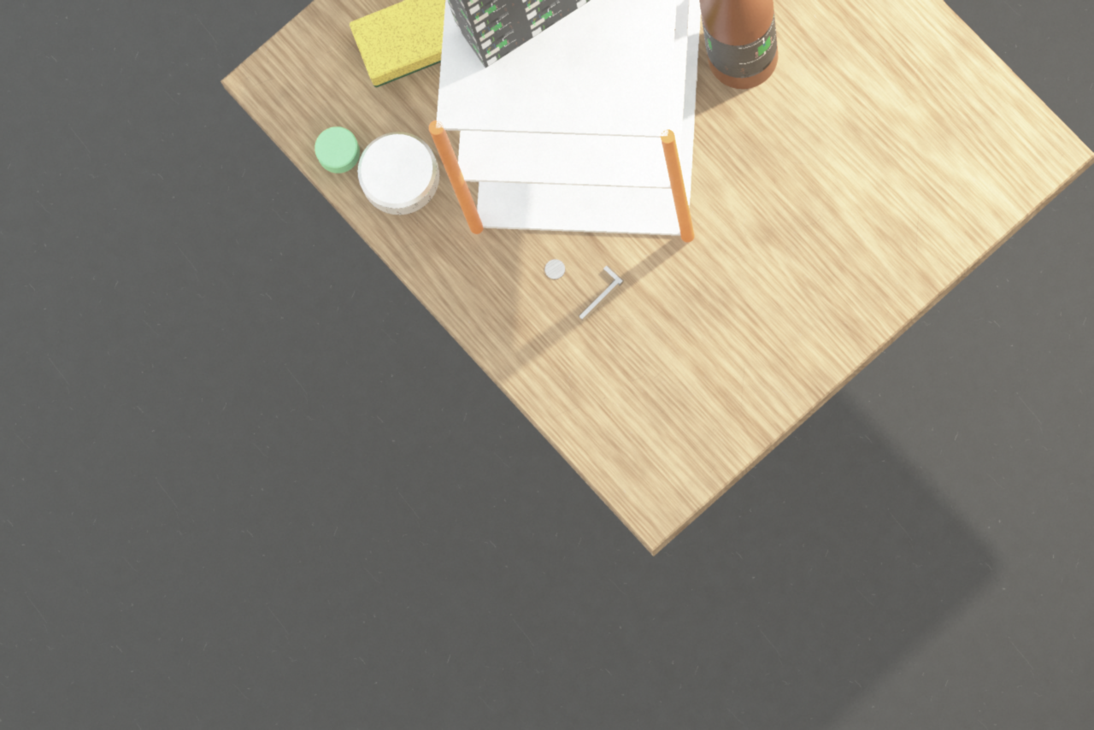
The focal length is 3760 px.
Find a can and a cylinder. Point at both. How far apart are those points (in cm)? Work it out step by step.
Can: pixel (398, 173), depth: about 401.7 cm
Cylinder: pixel (337, 150), depth: about 404.1 cm
Difference across the image: about 7.2 cm
Depth difference = 404.1 - 401.7 = 2.4 cm
Straight-line distance = sqrt(difference across the image^2 + depth difference^2) = sqrt(7.2^2 + 2.4^2) = 7.6 cm
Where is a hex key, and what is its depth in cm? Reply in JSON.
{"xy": [603, 293], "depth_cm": 399.5}
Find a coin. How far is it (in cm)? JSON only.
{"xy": [555, 269], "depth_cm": 401.1}
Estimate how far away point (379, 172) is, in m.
4.02
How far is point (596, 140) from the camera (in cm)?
384.6
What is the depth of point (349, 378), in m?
4.77
